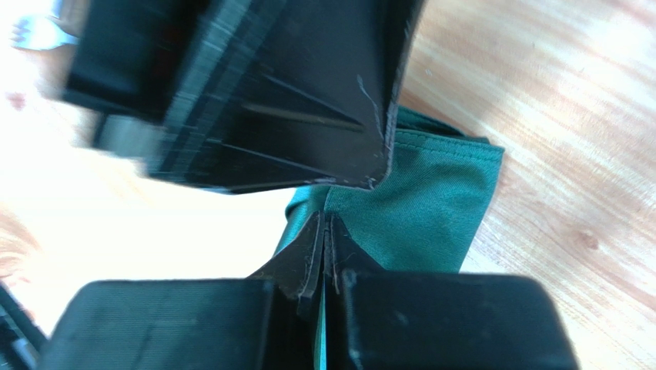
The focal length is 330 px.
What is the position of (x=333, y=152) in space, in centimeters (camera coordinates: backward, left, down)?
(-9.5, -0.3, -0.9)

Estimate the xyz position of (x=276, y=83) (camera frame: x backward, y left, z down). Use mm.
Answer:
(-65, 9, -20)

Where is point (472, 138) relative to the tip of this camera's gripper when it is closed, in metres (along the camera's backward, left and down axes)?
(-0.013, -0.074, -0.039)

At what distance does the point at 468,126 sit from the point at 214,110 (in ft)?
0.457

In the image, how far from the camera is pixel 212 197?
0.661ft

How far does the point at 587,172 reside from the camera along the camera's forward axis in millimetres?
150

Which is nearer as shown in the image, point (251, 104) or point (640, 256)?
point (251, 104)

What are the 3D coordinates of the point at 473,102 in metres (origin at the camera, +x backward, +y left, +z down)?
(-0.164, -0.074, -0.040)

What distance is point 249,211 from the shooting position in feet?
0.638

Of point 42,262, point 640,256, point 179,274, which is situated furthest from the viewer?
point 42,262

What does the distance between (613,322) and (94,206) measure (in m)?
0.301

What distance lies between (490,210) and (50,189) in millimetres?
289

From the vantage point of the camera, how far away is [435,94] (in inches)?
6.65

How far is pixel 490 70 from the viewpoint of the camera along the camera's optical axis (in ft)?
0.532

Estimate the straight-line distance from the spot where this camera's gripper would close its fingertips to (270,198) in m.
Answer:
0.052

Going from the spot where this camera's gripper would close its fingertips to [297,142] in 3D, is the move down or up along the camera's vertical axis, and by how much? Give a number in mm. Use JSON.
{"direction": "up", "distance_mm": 28}

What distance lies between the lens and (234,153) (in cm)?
7.1

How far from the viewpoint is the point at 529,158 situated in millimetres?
157

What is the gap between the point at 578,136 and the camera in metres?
0.152

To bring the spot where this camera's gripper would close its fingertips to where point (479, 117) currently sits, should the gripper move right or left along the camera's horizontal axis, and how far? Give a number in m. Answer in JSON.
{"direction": "right", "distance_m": 0.077}

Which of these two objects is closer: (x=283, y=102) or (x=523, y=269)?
(x=283, y=102)

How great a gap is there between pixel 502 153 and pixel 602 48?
0.209ft

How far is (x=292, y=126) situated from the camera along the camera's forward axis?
77 mm

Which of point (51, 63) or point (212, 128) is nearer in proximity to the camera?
point (212, 128)

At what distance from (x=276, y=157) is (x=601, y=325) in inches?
6.57

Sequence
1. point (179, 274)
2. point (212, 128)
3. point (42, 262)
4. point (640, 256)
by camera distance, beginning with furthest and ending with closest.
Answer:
point (42, 262) > point (179, 274) > point (640, 256) > point (212, 128)

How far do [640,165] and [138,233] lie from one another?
0.898 ft
